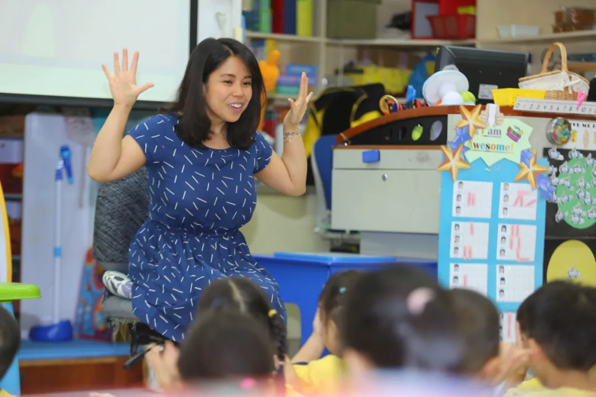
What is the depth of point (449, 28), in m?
8.60
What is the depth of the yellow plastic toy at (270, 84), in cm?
599.6
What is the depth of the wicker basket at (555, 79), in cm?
473.0
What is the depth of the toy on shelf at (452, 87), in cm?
482.4
